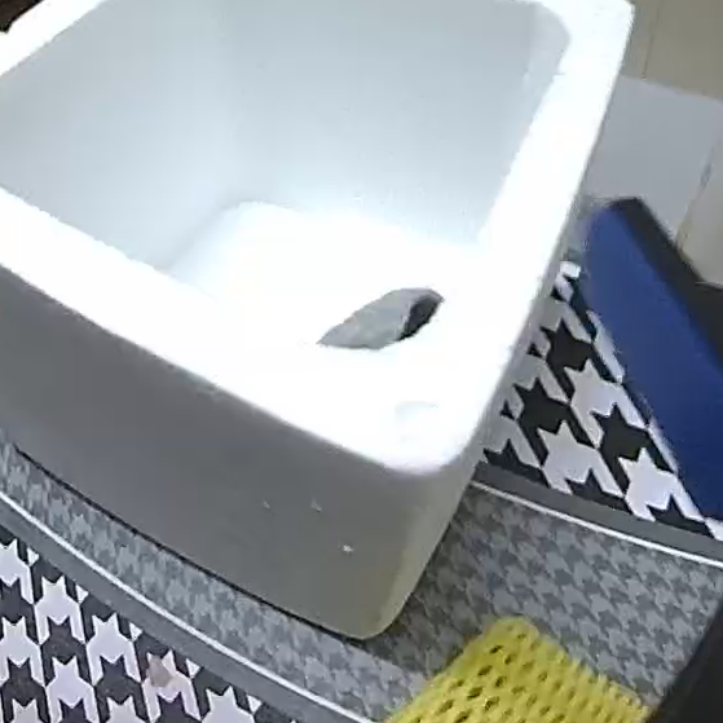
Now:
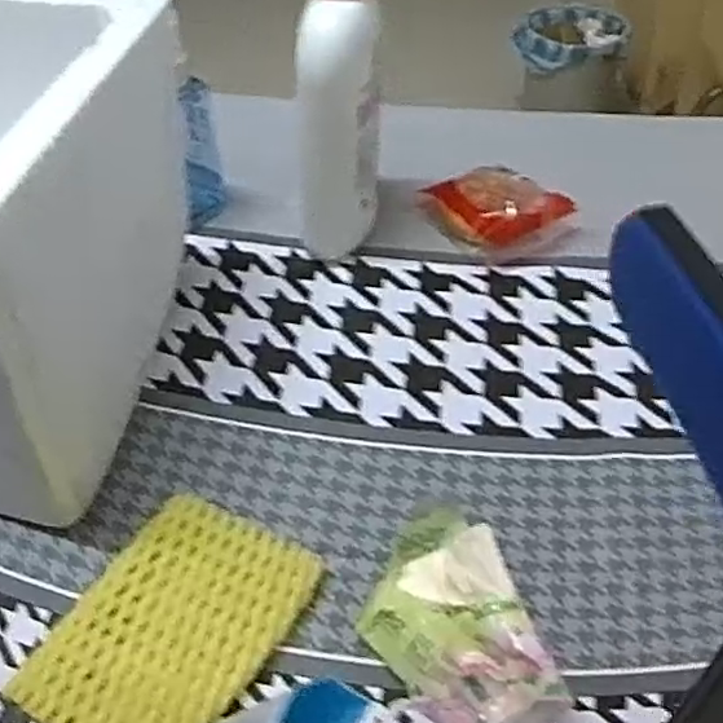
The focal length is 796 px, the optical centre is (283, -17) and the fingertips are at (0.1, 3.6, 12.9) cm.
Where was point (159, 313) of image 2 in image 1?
[515, 378]
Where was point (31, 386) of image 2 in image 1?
[417, 531]
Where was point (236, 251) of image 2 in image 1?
[589, 284]
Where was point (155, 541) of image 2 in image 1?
[477, 673]
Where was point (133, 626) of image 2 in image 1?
out of view
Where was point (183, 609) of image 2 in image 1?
out of view
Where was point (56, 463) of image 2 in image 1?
[398, 586]
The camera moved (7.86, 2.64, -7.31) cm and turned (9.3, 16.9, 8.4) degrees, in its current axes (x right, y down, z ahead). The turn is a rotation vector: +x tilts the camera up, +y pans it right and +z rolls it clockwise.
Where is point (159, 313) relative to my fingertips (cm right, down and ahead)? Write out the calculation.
Match in image 1: (515, 378)
Lens distortion: too large to triangulate
Depth by eye: about 29.4 cm
Right of the camera: about -4.9 cm
Down from the camera: about 13.1 cm
From the fingertips = (right, down, depth) - fingertips = (-4.9, 13.1, 29.4) - (0.1, 3.6, 12.9) = (-5.0, 9.5, 16.5) cm
Is that point where the fingertips would close? no
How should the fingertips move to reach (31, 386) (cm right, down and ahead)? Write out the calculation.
Match in image 1: (417, 531)
Lens distortion: too large to triangulate
Depth by eye: about 18.9 cm
Right of the camera: about -6.9 cm
Down from the camera: about 11.0 cm
From the fingertips = (right, down, depth) - fingertips = (-6.9, 11.0, 18.9) - (0.1, 3.6, 12.9) = (-7.0, 7.4, 6.0) cm
Is that point where the fingertips would close? no
